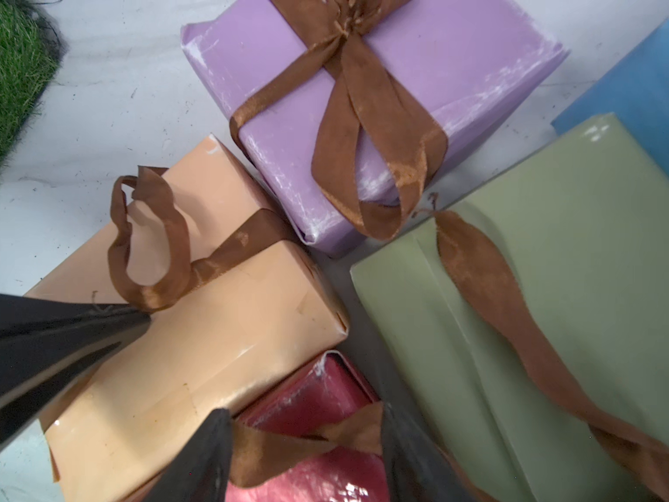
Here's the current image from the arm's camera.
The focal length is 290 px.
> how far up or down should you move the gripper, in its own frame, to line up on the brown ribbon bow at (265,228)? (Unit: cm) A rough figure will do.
3 centimeters up
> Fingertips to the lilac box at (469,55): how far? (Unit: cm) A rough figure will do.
approximately 15 centimeters
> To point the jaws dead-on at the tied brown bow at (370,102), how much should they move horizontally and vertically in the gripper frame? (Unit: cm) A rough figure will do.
3 centimeters right / 9 centimeters up
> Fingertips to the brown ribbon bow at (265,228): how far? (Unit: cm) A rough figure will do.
approximately 9 centimeters
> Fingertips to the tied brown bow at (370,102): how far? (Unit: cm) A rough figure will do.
approximately 12 centimeters
